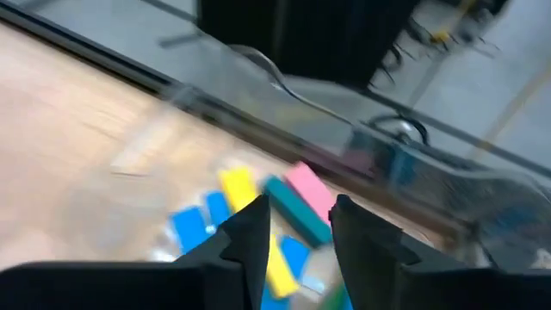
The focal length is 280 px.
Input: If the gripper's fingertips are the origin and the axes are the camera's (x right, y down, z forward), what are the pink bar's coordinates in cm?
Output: (1.1, 0.1, 14.7)
